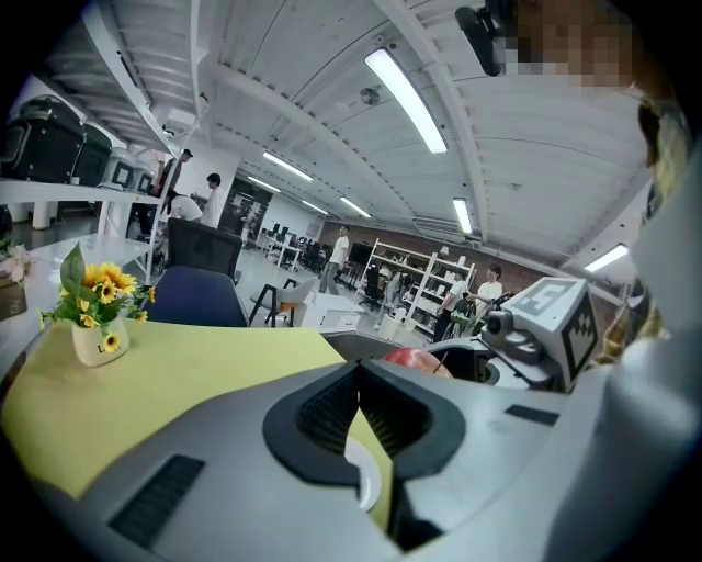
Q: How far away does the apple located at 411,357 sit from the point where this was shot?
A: 0.4 ft.
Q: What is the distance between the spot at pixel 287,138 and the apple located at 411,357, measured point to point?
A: 13.2 ft.
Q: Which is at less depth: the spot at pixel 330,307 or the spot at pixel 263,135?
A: The spot at pixel 330,307.
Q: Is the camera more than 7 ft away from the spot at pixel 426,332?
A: Yes.
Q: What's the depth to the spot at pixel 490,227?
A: 9.5 ft.
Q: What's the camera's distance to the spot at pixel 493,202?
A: 7.1 ft.
